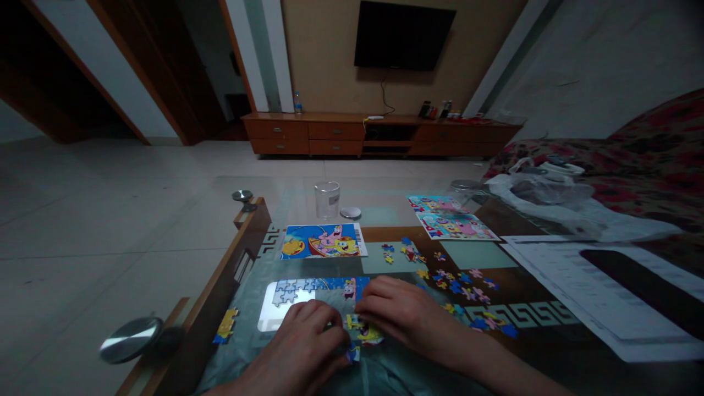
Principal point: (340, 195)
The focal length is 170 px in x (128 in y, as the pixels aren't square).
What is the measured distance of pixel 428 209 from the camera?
46.3 cm

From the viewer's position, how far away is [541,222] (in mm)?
440

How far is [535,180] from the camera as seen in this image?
0.453 metres

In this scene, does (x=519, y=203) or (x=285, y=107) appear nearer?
(x=519, y=203)

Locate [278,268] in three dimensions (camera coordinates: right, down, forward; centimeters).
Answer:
(-14.5, 22.7, 40.3)

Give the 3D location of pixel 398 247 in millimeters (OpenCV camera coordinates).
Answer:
(118, 141, 351)

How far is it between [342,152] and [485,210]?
4.088ft

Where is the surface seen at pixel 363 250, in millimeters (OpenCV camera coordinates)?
(45, 143, 340)

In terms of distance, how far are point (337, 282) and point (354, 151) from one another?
4.942ft

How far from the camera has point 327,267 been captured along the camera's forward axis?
15.98 inches

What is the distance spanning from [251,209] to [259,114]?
153.8 centimetres

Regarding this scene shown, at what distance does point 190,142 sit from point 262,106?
106.7 cm

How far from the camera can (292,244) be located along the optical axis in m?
0.345

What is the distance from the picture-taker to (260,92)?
56.74 inches

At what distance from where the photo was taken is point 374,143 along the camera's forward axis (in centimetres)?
158.0

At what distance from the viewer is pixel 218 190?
1.117 meters

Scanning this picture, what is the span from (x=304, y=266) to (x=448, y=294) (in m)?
0.291

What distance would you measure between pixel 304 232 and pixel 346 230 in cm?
9.2

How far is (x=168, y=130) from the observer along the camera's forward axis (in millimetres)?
1682

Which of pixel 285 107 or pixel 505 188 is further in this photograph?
pixel 285 107
